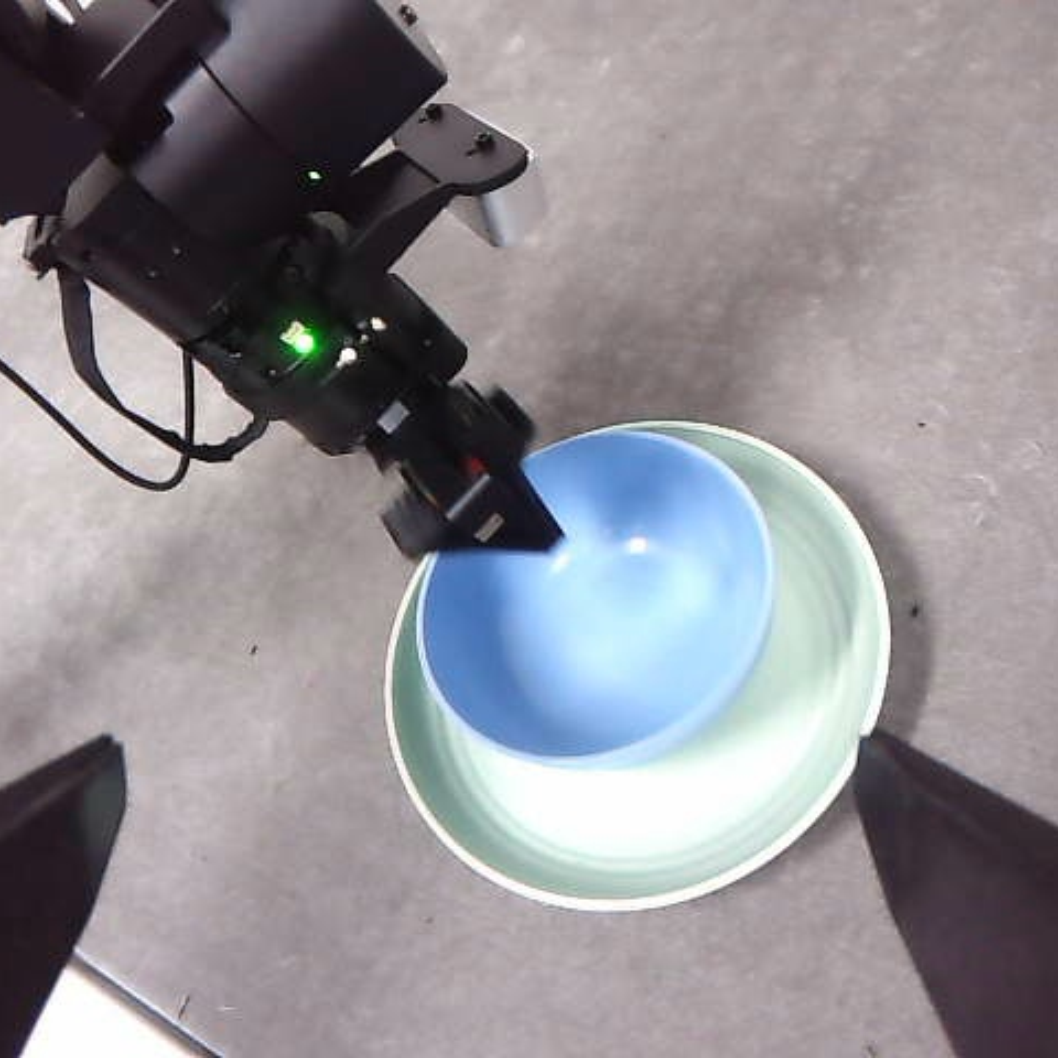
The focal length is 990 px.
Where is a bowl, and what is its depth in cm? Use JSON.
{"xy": [616, 594], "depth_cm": 41.1}
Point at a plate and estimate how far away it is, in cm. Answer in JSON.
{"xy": [801, 706], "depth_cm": 36.2}
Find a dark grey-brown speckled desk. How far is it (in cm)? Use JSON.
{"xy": [913, 245], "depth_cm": 44.4}
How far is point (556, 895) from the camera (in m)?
0.349
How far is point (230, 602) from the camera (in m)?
0.506
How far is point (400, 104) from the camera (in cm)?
26.2
